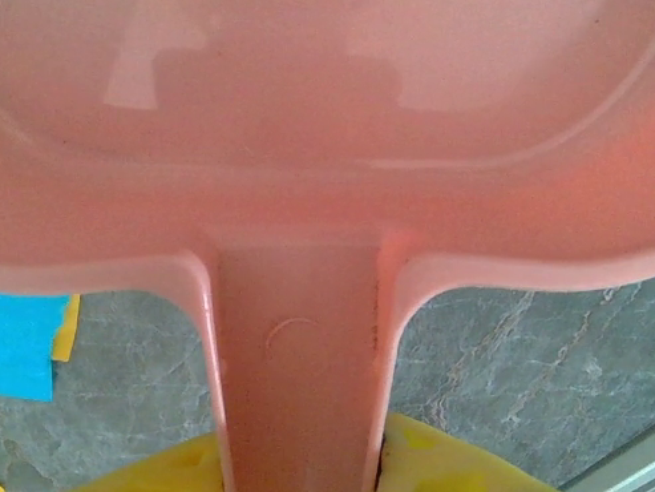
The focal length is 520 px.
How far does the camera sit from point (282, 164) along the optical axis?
8.7cm

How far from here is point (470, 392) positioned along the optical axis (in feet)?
0.575

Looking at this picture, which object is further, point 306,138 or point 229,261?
point 306,138

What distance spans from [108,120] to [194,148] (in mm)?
15

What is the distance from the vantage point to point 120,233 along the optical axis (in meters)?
0.066

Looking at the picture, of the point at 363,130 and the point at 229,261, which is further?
the point at 363,130

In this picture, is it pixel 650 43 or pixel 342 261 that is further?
pixel 650 43

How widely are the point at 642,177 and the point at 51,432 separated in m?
0.178

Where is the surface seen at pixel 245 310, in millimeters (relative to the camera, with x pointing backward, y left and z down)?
(-63, 10, 8)

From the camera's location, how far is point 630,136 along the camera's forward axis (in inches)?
3.29

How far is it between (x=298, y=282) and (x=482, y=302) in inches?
3.88

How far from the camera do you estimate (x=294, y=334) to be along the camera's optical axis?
65 millimetres

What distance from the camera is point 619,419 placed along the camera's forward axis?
0.195 meters

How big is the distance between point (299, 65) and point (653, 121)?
0.178 ft

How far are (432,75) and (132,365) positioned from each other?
116mm

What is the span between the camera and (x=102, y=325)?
0.138m

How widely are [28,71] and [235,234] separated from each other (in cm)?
4.7

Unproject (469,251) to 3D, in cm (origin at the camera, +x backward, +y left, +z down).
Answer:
(-6.4, -1.7, 0.1)

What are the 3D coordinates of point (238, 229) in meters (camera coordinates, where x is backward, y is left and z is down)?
(-0.066, 0.011, -0.002)

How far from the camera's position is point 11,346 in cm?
13.3

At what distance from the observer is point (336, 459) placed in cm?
7.2
